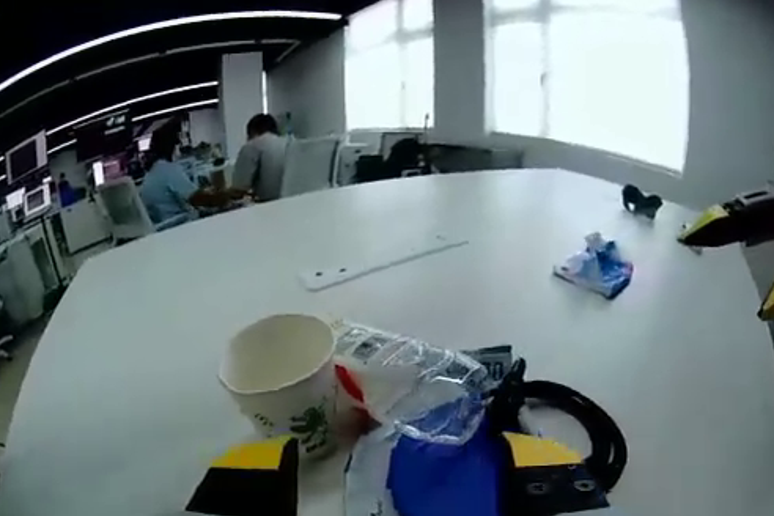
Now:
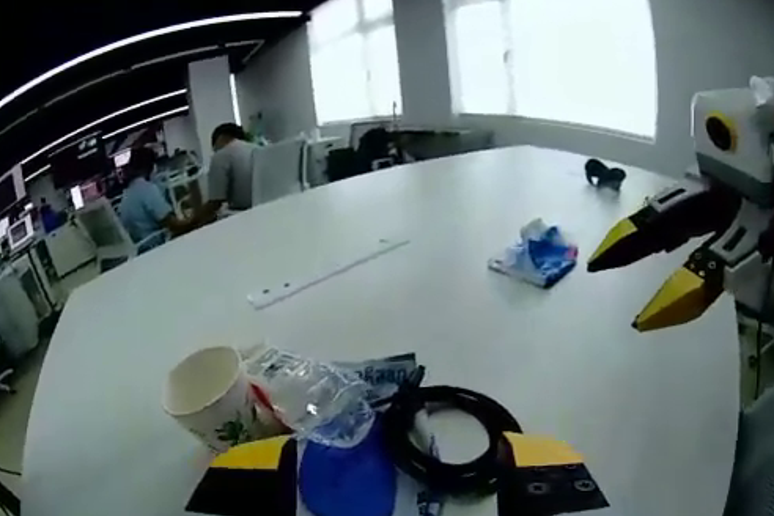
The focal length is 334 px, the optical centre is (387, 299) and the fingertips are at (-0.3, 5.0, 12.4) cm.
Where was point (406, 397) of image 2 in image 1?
[512, 390]
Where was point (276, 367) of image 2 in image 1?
[370, 346]
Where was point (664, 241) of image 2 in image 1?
[748, 233]
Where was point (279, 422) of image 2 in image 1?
[361, 413]
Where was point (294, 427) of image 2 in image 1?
[382, 419]
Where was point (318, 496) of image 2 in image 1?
[415, 502]
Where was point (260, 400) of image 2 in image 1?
[343, 385]
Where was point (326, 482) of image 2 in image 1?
[426, 486]
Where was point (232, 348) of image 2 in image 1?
[319, 319]
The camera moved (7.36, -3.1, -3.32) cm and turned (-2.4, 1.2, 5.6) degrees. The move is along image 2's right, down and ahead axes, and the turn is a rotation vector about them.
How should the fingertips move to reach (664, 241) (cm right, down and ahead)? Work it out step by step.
Match in image 1: (748, 233)
Lens distortion: too large to triangulate
Depth by eye ≈ 17.4 cm
Right of the camera ≈ 19.8 cm
Down from the camera ≈ -4.2 cm
Offset = (right, down, depth) - fingertips = (19.8, -4.2, 17.4) - (-0.3, 5.0, 12.4) = (20.1, -9.2, 5.0) cm
Would the fingertips close on that exact spot? no
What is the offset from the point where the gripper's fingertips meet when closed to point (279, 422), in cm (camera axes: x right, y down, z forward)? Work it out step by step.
Match in image 1: (361, 413)
Lens distortion: too large to triangulate
Depth by eye ≈ 25.9 cm
Right of the camera ≈ -9.1 cm
Down from the camera ≈ 10.4 cm
Offset = (right, down, depth) - fingertips = (-9.1, 10.4, 25.9) - (-0.3, 5.0, 12.4) = (-8.8, 5.4, 13.5) cm
Would the fingertips close on that exact spot? no
